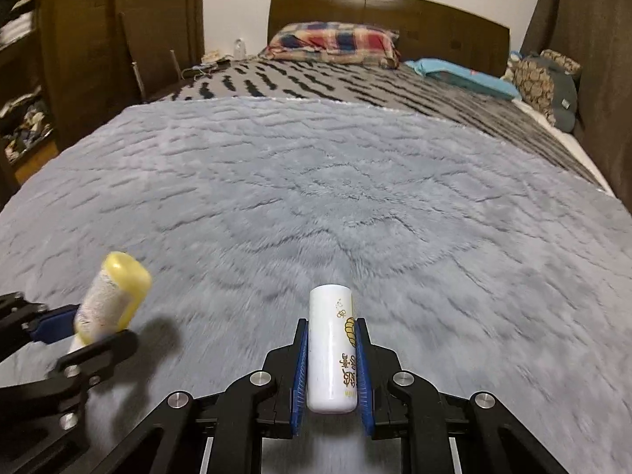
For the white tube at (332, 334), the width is 2 centimetres.
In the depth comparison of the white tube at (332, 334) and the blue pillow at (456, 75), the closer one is the white tube.
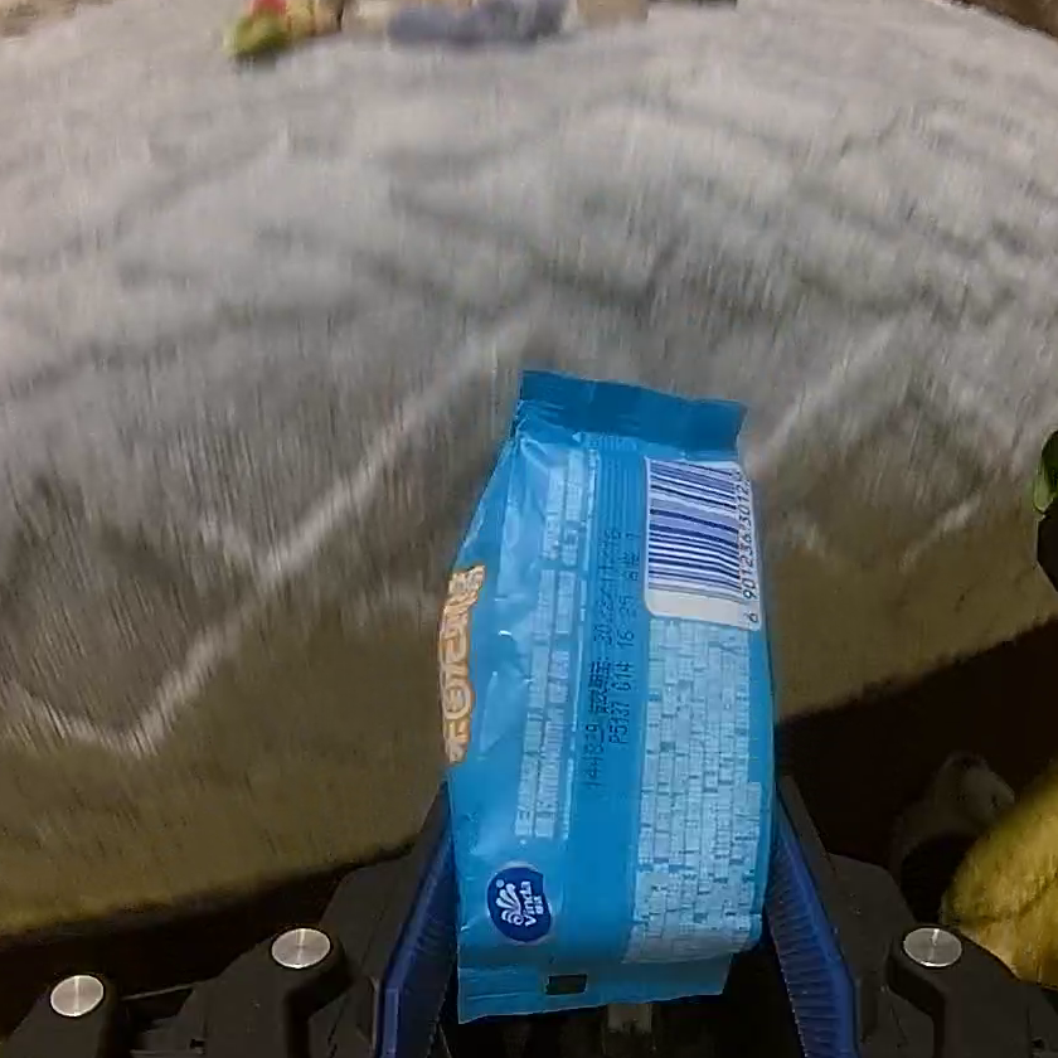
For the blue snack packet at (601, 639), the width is 5 centimetres.
